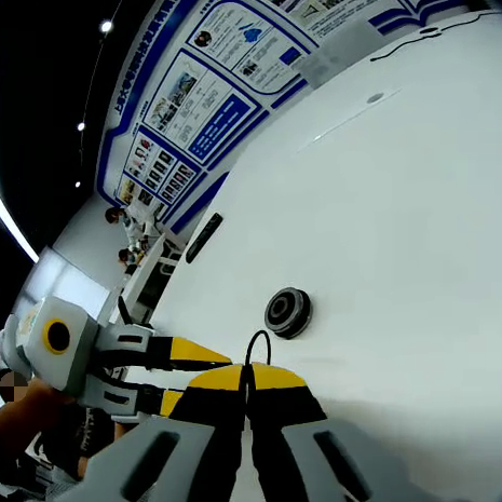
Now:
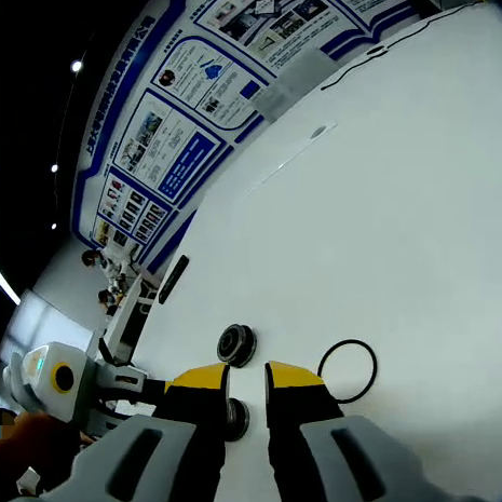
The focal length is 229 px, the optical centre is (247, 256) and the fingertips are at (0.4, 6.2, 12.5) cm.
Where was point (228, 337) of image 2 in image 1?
[281, 302]
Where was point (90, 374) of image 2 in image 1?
[91, 334]
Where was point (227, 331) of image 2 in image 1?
[279, 295]
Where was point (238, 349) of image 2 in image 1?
[294, 316]
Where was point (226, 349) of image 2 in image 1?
[278, 316]
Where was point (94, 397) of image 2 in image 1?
[95, 363]
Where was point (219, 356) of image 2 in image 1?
[267, 324]
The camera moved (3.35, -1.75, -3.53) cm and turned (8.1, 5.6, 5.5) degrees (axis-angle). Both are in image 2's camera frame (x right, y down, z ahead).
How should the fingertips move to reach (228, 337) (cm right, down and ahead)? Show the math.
Same point in image 1: (281, 302)
Lens distortion: small
Corrected for the turn = (281, 302) rotated by (-8.1, -5.6, -5.5) degrees = (265, 334)
Parallax in x = 265 − 228 = 37 px
Pixels from centre = 265 − 247 = 18 px
Depth = (focal length × move right − pixels from centre × move ahead) / parallax = (229 × 3.35 − 18 × (-3.53)) / 37 = (767.15 − (-63.54)) / 37 = 830.69 / 37 = 22.5 cm
Right of the camera ≈ -1.9 cm
Down from the camera ≈ 8.3 cm
Offset = (right, down, depth) − fingertips = (-1.9, 8.3, 22.5) − (0.4, 6.2, 12.5) = (-2.3, 2.1, 10.0) cm
Between the fingers? no
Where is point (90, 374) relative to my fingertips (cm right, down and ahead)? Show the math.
Same point in image 1: (91, 334)
Lens distortion: too large to triangulate
Depth ≈ 15.6 cm
Right of the camera ≈ -14.7 cm
Down from the camera ≈ 11.0 cm
Offset = (right, down, depth) − fingertips = (-14.7, 11.0, 15.6) − (0.4, 6.2, 12.5) = (-15.1, 4.8, 3.1) cm
Between the fingers? no
